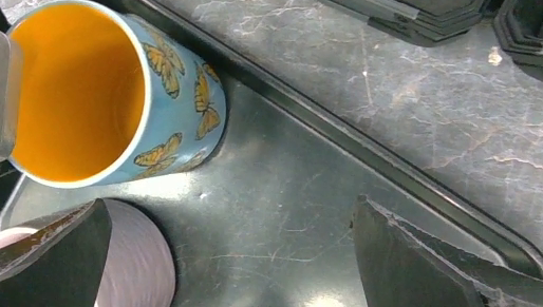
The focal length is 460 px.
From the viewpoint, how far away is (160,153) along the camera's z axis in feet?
0.723

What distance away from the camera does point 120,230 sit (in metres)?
0.272

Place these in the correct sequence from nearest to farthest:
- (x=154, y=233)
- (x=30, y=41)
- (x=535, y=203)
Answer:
(x=30, y=41), (x=535, y=203), (x=154, y=233)

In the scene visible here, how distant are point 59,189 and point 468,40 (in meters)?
0.290

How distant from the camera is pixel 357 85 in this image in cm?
28.4

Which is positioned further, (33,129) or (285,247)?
(285,247)

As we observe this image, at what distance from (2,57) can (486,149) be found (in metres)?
0.247

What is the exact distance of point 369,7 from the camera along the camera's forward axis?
24.2 cm

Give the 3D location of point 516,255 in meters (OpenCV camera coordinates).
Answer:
(0.130, 0.055, 0.252)

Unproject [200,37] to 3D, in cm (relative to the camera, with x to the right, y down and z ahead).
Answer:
(-4.4, -7.1, 27.6)

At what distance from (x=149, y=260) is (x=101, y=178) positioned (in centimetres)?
10.0

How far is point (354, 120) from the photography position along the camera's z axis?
28.5 centimetres

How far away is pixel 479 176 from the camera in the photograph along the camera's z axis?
0.887 feet

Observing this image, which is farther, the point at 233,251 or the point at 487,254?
the point at 233,251

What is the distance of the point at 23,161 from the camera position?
20.2 centimetres

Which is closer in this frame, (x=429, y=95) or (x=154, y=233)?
(x=429, y=95)

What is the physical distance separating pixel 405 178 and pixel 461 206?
3.7 centimetres

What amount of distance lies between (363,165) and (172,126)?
0.123 meters

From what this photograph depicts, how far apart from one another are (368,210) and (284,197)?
15.9 cm

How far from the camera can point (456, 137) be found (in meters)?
0.272

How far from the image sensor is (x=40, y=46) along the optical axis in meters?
0.214

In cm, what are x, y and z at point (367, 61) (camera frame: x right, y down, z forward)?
(5.7, -5.6, 28.2)

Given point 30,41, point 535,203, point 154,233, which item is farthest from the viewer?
point 154,233
